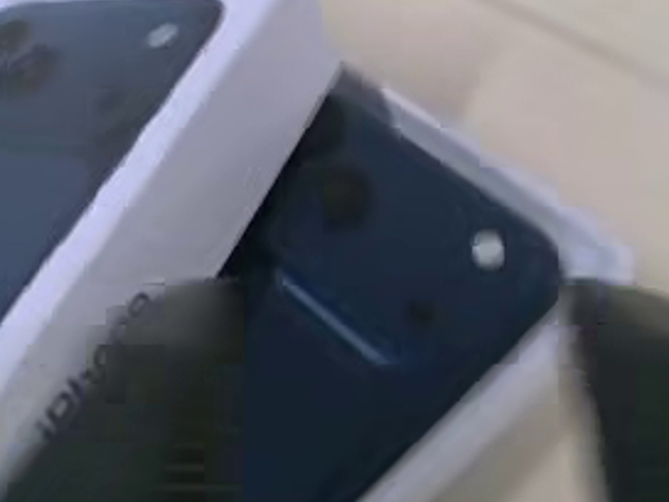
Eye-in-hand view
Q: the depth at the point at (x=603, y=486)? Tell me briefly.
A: Around 3.2 inches.
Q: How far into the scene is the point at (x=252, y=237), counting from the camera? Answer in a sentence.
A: Its depth is about 7.1 inches.
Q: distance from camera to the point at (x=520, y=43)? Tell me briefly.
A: Around 9.4 inches.
